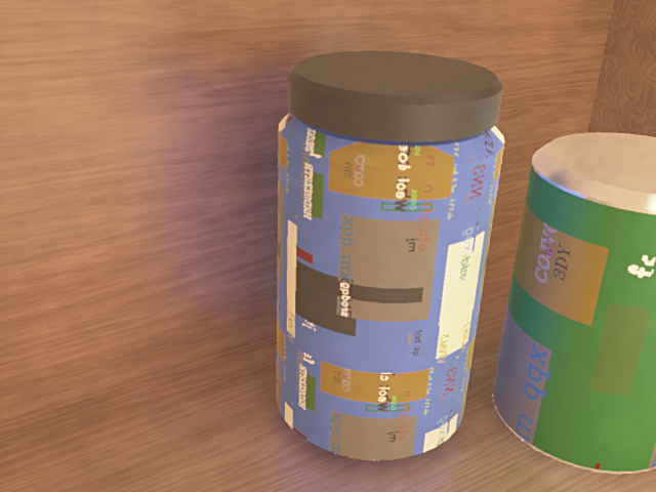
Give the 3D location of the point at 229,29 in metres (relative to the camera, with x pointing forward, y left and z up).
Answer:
(0.263, 0.036, 0.079)

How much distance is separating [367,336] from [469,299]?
3.8 cm

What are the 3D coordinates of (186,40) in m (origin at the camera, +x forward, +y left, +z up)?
(0.256, 0.050, 0.073)

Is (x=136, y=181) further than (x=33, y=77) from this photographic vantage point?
Yes

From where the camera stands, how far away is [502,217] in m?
0.39

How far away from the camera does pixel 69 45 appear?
0.23 m

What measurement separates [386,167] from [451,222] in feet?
0.10

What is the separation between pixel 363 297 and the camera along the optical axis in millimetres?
231

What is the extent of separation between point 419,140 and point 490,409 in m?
0.14

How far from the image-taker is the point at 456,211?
223mm

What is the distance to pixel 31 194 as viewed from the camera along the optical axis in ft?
0.81

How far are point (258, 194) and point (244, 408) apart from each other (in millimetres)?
88

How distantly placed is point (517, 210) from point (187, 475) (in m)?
0.23

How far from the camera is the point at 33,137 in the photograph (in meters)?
0.24

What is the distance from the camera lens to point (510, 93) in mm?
358

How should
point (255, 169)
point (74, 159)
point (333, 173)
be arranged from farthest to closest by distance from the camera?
point (255, 169) > point (74, 159) > point (333, 173)

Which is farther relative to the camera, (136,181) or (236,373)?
(236,373)

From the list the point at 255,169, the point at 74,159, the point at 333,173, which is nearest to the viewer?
the point at 333,173

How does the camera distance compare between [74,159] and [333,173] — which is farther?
[74,159]

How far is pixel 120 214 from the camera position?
10.56 inches

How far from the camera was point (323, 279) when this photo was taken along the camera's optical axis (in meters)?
0.23

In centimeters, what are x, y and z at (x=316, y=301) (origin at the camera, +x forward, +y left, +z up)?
(24.0, 0.4, -1.9)

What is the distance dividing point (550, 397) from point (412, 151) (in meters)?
0.11
